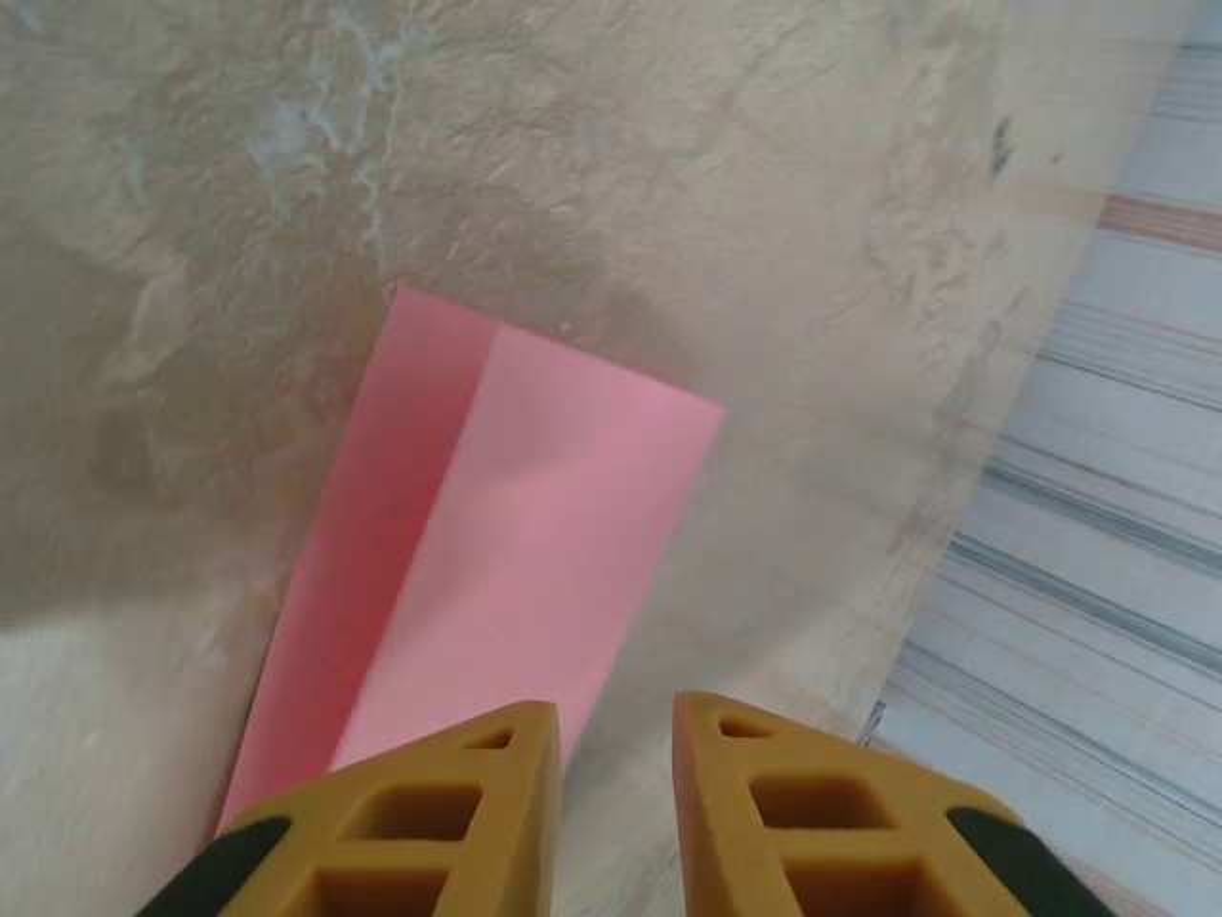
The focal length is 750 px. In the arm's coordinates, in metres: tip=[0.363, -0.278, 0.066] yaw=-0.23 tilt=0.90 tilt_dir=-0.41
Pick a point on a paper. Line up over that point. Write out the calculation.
Paper: pixel (516, 554)
Spot straight below the gripper: (446, 611)
Gap right in the image ≈ 0.014 m
Gap up in the image ≈ 0.002 m
Image right, in the arm's axes = (cos(yaw), sin(yaw)) = (cos(-0.23), sin(-0.23)) = (0.974, -0.228)
Image up, in the arm's axes = (-sin(yaw), cos(yaw)) = (0.228, 0.974)
Move = gap right × image right + gap up × image up = 0.014 × (0.974, -0.228) + 0.002 × (0.228, 0.974) = (0.014, -0.001) m
New position = tip + move = (0.363, -0.278) + (0.014, -0.001) = (0.377, -0.279) m
Distance to move = √(0.014² + (-0.001)²) = 0.014 m
Lined up before the move (within 0.02 m)? 0.014 < 0.02, so yes
